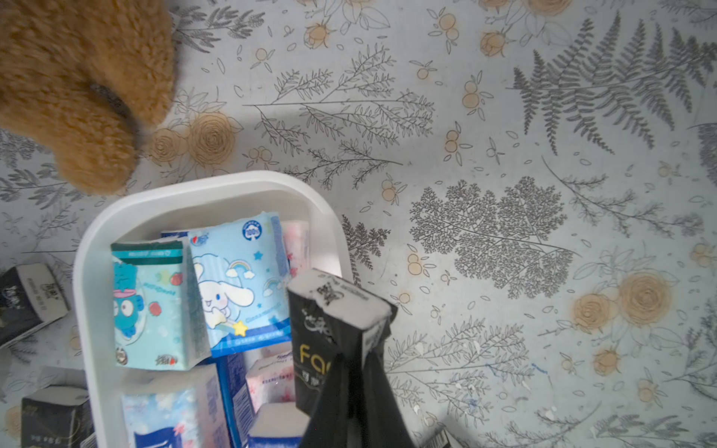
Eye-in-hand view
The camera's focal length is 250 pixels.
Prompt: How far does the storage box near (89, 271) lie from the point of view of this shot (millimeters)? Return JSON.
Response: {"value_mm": 149}

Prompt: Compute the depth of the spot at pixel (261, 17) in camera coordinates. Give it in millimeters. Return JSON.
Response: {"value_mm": 204}

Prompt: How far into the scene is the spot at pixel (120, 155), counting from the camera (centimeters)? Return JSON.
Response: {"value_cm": 18.7}

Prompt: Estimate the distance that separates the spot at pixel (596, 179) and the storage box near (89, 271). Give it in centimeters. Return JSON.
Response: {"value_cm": 35.5}

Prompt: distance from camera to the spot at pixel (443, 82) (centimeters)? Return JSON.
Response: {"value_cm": 19.9}

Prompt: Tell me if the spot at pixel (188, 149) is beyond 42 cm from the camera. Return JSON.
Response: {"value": false}

